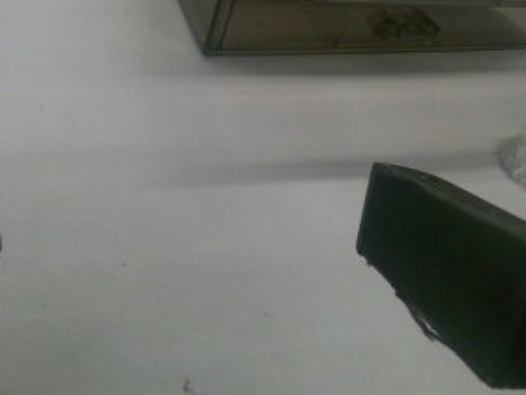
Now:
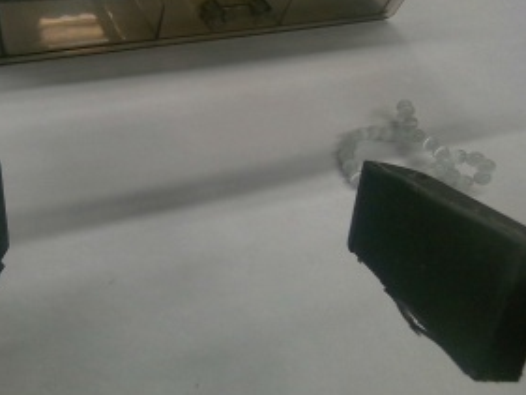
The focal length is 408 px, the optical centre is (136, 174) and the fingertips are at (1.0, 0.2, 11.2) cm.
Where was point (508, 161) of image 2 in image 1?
out of view
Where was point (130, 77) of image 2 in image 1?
[314, 76]
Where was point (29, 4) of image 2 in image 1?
[254, 8]
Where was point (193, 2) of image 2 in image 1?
[372, 20]
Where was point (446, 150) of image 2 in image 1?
out of view
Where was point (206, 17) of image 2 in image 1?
[384, 33]
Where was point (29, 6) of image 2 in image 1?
[254, 9]
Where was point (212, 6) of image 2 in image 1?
[388, 24]
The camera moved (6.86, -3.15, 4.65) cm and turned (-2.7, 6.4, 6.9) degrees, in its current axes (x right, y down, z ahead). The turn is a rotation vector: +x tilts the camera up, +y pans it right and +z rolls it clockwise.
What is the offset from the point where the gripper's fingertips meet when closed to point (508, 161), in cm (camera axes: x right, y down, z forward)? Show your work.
Match in image 1: out of view, so can't triangulate
Depth by eye ≈ 18.4 cm
Right of the camera = (x - centre x) * depth / focal length = (508 - 136) * 18.4 / 408 = 16.8 cm
Down from the camera = (y - centre y) * depth / focal length = (161 - 174) * 18.4 / 408 = -0.6 cm
Offset = (right, down, depth) - fingertips = (16.8, -0.6, 18.4) - (1.0, 0.2, 11.2) = (15.8, -0.8, 7.2) cm
Between the fingers? no
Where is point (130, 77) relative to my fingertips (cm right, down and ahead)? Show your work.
Match in image 1: (314, 76)
Lens distortion: small
Without the rotation = (314, 76) rotated by (2.7, -6.4, -6.9) degrees = (251, 42)
Disparity in x = 251 - 130 = 121 px
Pixels from centre = 251 - 136 = 115 px
Depth = (focal length * move right - pixels from centre * move ahead) / disparity = (408 * 6.86 - 115 * 4.65) / 121 = (2798.88 - 534.75) / 121 = 2264.13 / 121 = 18.7 cm
Right of the camera = (x - centre x) * depth / focal length = (130 - 136) * 18.7 / 408 = -0.3 cm
Down from the camera = (y - centre y) * depth / focal length = (77 - 174) * 18.7 / 408 = -4.4 cm
Offset = (right, down, depth) - fingertips = (-0.3, -4.4, 18.7) - (1.0, 0.2, 11.2) = (-1.3, -4.6, 7.5) cm
Between the fingers? no
